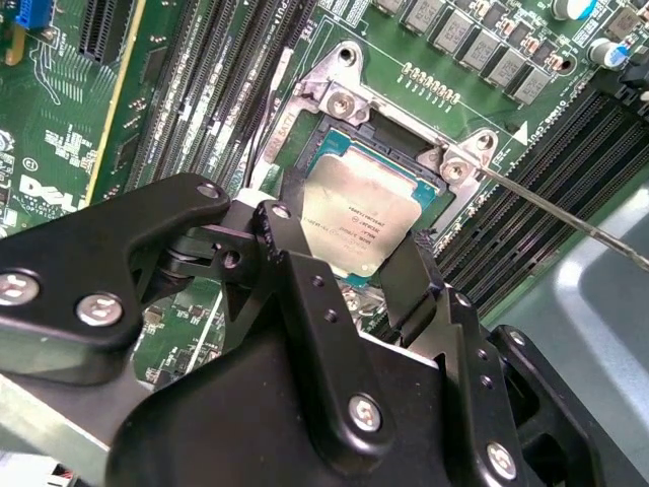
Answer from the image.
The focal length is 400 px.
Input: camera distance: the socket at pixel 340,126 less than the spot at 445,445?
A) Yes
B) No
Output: B
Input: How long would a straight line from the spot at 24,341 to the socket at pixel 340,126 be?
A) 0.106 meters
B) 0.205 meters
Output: A
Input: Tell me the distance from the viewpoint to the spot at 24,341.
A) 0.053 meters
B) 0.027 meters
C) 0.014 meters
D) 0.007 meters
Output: A
